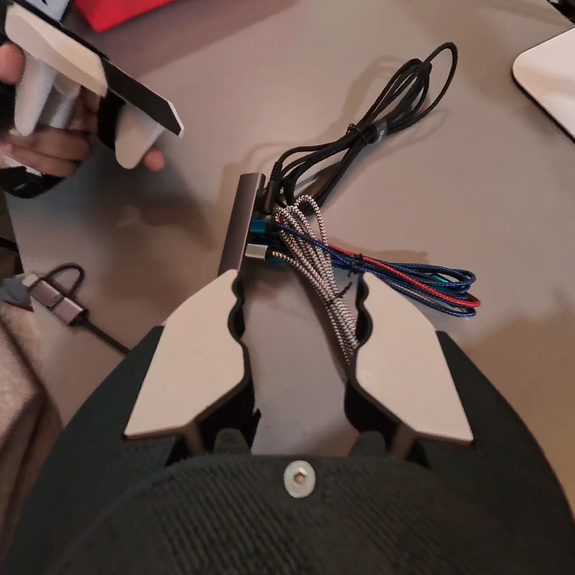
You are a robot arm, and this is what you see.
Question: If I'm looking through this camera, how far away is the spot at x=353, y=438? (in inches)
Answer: 7

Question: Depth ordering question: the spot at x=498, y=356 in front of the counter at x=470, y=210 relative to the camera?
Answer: yes

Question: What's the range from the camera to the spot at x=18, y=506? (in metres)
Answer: 0.20

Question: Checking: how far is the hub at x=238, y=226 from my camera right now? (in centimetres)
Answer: 20

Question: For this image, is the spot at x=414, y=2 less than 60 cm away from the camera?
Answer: yes

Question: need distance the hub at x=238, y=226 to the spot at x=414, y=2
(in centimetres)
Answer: 33

